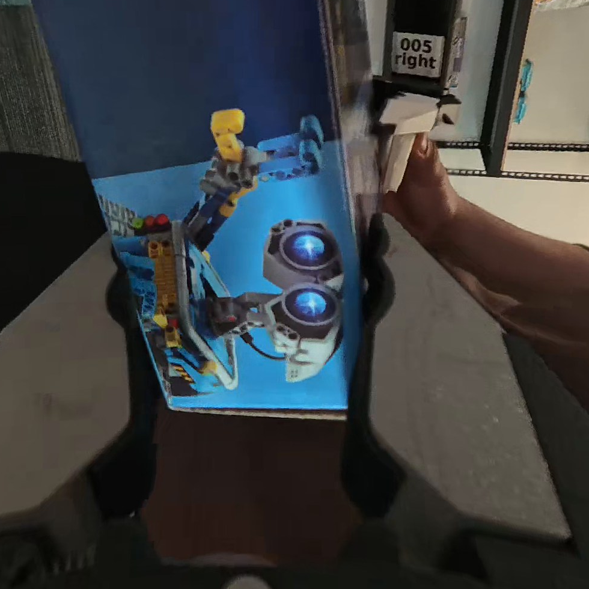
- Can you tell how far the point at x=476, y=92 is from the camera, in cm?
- 271.8 centimeters.
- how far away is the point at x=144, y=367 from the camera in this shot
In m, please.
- 0.083 meters.
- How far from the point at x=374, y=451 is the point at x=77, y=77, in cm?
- 9.0 centimeters.
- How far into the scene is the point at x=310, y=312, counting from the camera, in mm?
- 116 millimeters.
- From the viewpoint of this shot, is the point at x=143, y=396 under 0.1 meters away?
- Yes.
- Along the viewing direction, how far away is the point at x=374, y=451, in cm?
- 7.3 centimeters.
